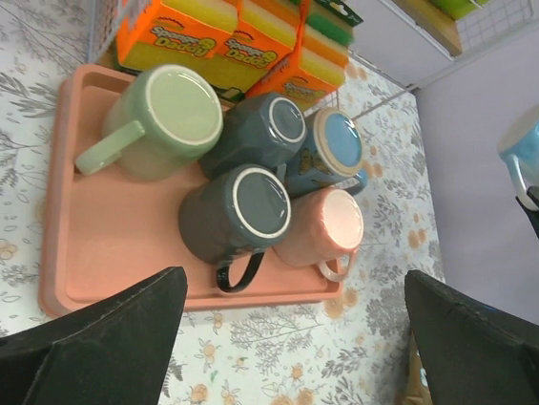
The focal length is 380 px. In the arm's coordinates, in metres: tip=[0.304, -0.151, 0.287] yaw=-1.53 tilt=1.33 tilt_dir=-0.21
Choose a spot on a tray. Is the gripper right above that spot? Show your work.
Tray: pixel (106, 268)
Where the gripper would land: (87, 326)
Error right in the picture ~ 0.002 m
Error up in the picture ~ 0.049 m
Picture right, in the arm's axes = (cos(yaw), sin(yaw)) = (cos(-1.53), sin(-1.53)) = (0.041, -0.999)
Picture up, in the arm's axes = (-sin(yaw), cos(yaw)) = (0.999, 0.041)
Move = error right * picture right + error up * picture up = 0.002 * (0.041, -0.999) + 0.049 * (0.999, 0.041) = (0.049, 0.000) m
Target = tip + move = (0.304, -0.151) + (0.049, 0.000) = (0.353, -0.151) m
Distance to move = sqrt(0.049**2 + 0.000**2) = 0.049 m
Lined up (within 0.02 m)? 0.049 >= 0.02, so no
